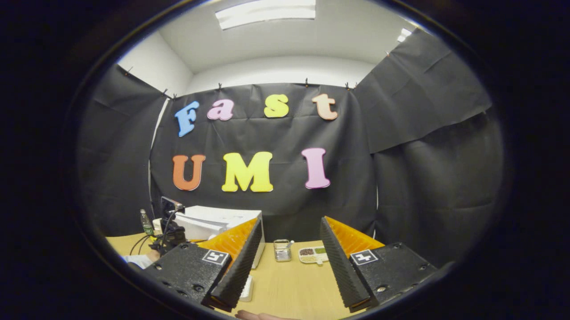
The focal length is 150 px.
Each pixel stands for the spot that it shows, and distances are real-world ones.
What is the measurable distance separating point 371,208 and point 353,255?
3.503 ft

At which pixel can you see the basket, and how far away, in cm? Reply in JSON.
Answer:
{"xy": [282, 250], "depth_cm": 57.3}

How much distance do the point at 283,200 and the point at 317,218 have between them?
277 millimetres

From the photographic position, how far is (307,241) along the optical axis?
86.3 centimetres

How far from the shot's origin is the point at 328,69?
155.8cm

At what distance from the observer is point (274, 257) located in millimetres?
551

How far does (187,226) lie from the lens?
1.378 feet

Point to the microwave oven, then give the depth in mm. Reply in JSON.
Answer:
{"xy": [218, 220], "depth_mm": 480}

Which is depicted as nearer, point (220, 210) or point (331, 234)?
point (331, 234)

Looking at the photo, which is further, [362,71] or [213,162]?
[362,71]

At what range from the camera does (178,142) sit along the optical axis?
0.93 m

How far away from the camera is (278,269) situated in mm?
437

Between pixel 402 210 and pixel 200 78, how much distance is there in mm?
2977

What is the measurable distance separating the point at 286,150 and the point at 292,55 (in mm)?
1949

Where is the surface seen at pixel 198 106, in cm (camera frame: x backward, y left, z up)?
(-99.5, 77.5, 57.0)

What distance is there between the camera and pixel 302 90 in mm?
1105

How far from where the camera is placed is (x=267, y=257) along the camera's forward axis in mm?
548

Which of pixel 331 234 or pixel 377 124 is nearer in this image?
pixel 331 234

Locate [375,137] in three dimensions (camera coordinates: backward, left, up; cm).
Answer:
(-89.8, -66.4, 22.1)
